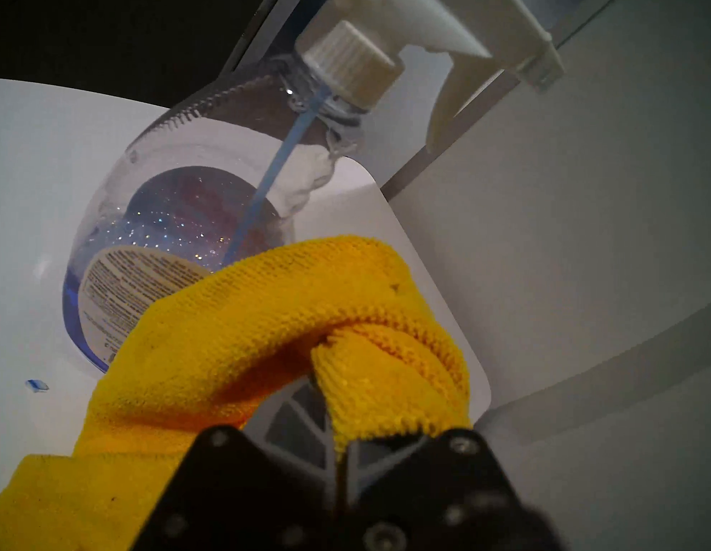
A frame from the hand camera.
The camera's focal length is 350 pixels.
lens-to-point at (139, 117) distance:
0.33 m
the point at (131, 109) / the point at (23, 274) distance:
0.23 m
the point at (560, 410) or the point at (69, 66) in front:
The point at (560, 410)
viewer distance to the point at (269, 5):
1.05 m
